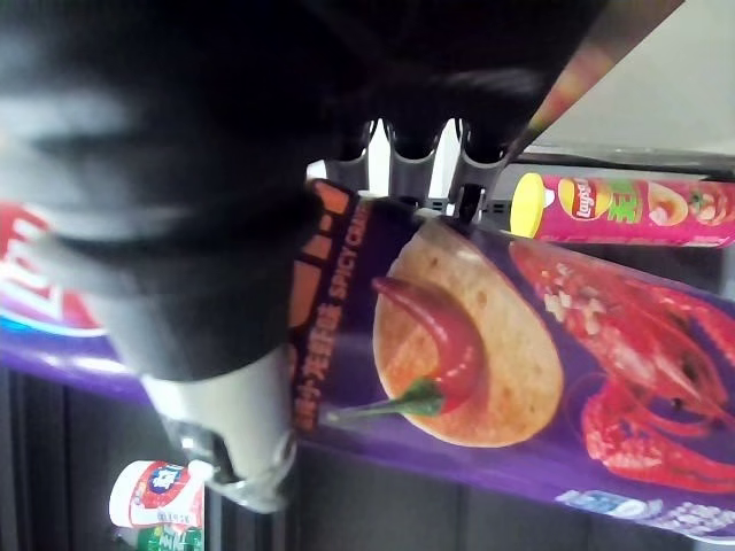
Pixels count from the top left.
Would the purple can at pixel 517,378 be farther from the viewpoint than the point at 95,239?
Yep
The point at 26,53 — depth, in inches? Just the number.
1.3
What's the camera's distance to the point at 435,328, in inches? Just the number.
3.4
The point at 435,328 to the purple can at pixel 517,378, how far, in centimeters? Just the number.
2.4
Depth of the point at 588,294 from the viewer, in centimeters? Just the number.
9.5
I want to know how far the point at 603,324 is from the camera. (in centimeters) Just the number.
9.2
